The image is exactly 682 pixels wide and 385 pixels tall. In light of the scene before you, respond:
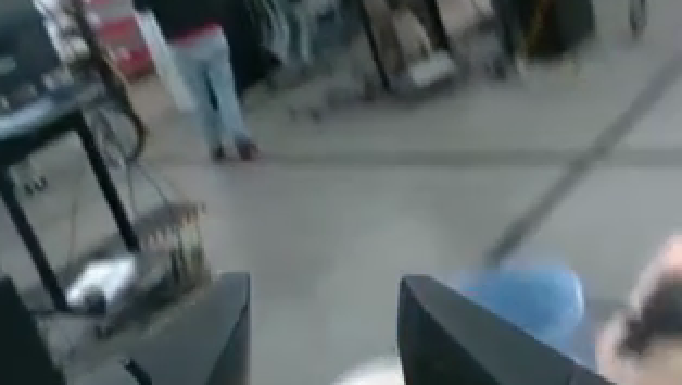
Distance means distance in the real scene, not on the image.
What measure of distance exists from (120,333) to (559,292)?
9.357ft

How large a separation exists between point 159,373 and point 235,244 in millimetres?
3539

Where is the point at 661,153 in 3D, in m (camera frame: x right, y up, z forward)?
(1.298, 0.161, 3.033)

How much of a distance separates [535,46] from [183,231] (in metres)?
2.56

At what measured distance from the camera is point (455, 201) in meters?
3.23

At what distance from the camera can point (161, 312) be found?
3076 millimetres

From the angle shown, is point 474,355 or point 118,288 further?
point 118,288

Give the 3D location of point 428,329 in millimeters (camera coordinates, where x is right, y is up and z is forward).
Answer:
(11, -17, 91)

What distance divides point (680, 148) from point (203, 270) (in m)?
2.13

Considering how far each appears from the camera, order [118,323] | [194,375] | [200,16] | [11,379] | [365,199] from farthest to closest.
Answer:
[200,16] → [365,199] → [118,323] → [11,379] → [194,375]

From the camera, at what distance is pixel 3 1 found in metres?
2.92

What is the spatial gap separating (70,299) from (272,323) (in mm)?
1055

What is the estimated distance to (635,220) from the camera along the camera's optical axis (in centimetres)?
264.2

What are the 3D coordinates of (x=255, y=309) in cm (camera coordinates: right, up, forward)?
(-36.1, -48.3, 289.2)

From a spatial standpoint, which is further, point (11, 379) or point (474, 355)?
point (11, 379)

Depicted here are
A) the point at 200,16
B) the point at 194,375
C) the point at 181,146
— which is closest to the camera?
the point at 194,375

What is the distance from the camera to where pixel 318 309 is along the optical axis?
275.2cm

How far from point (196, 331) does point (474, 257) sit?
8.949ft

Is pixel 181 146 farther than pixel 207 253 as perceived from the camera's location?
Yes

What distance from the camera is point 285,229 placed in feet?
11.60

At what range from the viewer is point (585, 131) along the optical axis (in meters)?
3.47

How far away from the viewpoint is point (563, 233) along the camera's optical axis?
8.852ft

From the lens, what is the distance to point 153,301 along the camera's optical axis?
3.18 metres
